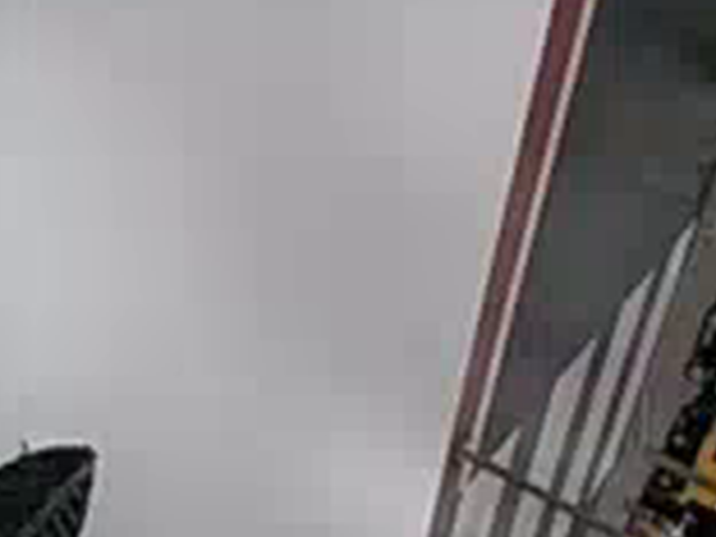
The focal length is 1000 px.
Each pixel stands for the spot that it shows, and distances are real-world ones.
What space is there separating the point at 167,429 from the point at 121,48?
171 millimetres

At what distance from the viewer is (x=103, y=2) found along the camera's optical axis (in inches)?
11.35

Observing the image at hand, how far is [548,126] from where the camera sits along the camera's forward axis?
10.099ft

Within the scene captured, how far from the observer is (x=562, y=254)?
3828 mm

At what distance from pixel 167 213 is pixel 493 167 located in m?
0.280

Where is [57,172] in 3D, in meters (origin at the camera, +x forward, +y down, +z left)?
(0.304, -0.029, 0.086)

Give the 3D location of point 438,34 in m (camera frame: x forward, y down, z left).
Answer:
(0.461, -0.111, -0.039)

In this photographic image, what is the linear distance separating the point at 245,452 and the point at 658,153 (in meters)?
4.383

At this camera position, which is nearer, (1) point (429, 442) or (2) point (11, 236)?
(2) point (11, 236)

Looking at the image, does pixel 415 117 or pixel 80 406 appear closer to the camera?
pixel 80 406

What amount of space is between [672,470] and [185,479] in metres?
8.274

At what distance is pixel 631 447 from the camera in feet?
23.223

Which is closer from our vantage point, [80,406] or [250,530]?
[80,406]

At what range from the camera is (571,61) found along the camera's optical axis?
9.897ft

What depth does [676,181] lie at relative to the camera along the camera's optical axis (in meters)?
5.084

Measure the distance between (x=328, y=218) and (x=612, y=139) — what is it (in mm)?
3576

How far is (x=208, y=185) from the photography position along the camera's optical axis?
366 mm

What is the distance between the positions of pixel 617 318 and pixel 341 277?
4.853 m

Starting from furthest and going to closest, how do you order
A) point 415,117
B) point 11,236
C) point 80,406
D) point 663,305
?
point 663,305
point 415,117
point 80,406
point 11,236

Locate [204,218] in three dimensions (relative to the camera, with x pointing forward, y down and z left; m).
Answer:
(0.373, -0.019, 0.054)

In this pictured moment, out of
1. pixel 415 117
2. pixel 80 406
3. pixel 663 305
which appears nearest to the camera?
pixel 80 406

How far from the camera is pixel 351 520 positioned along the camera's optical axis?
63.4cm

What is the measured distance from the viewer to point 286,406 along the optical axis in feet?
1.623
